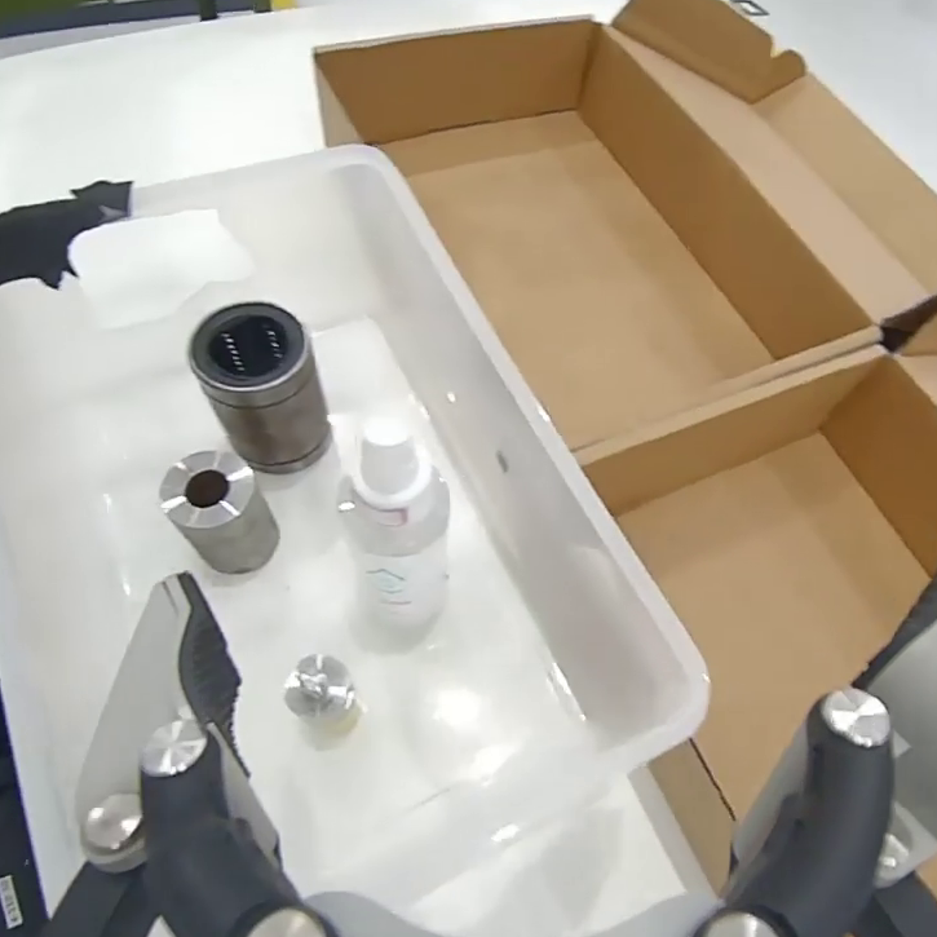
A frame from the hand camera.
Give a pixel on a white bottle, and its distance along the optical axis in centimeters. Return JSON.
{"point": [396, 535], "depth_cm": 20.7}
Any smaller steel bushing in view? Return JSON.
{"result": true}
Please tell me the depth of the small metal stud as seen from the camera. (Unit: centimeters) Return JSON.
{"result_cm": 23.3}
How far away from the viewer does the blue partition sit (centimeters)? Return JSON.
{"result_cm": null}
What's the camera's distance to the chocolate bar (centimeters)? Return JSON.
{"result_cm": null}
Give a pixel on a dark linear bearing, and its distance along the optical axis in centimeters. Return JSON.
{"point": [260, 389], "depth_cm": 25.8}
